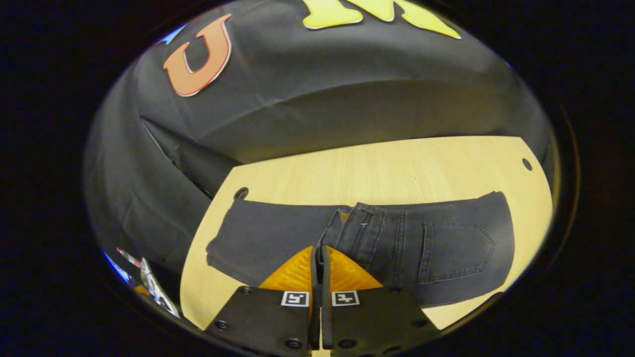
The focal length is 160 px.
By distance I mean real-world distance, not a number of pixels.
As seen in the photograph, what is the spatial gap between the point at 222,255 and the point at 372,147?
47.5 centimetres

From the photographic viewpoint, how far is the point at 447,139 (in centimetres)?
31.2

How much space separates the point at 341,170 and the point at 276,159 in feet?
0.764

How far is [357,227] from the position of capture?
231 mm

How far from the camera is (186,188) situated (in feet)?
1.827

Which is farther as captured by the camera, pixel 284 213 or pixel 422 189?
pixel 284 213

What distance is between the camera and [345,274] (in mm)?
91

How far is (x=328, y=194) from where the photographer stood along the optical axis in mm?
331

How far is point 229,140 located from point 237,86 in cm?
20.1

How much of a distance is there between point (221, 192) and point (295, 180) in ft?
0.993

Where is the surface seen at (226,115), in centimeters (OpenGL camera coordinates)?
(-24.5, 20.6, -34.1)

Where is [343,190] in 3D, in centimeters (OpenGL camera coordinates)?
(5.2, -1.8, -32.6)

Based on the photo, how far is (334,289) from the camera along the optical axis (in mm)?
75

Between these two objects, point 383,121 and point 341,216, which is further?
point 383,121

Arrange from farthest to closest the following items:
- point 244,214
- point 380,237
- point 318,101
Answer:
point 244,214 > point 318,101 > point 380,237

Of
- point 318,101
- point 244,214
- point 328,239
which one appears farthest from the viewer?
point 244,214

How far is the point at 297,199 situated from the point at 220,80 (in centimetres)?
39.3

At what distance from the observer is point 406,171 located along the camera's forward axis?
299mm

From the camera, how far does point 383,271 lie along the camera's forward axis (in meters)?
0.171

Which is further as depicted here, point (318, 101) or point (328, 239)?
point (318, 101)

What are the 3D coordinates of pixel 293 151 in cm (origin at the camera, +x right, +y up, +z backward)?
(-7.2, 10.1, -44.8)

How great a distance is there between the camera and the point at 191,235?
599mm

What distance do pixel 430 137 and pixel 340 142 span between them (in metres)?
0.248
